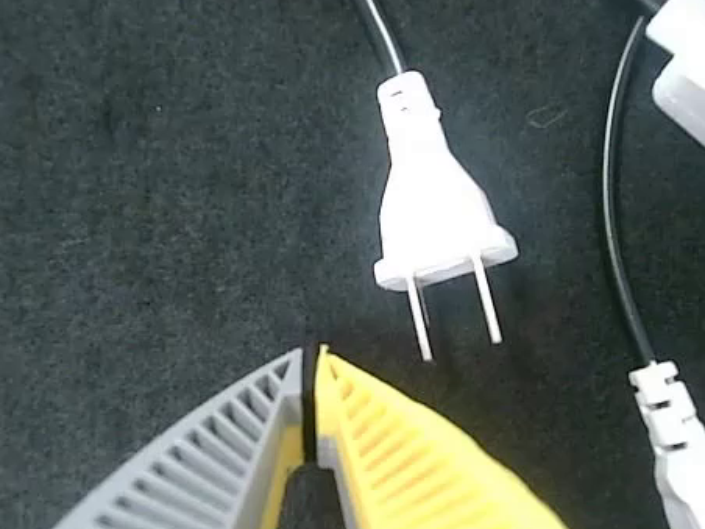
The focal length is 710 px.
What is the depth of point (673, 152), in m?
0.14
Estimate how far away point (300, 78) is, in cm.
14.0
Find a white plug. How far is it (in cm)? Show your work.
Position in the image: (440, 230)
Endpoints: (383, 244), (481, 189)
Size in pixels = sqrt((481 - 383)**2 + (244 - 189)**2) = 112 px
Actual size ~ 1.9 cm
Distance = focal length * actual size / size in pixels = 710 * 1.9 / 112 = 12.0 cm
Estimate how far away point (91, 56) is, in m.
0.14
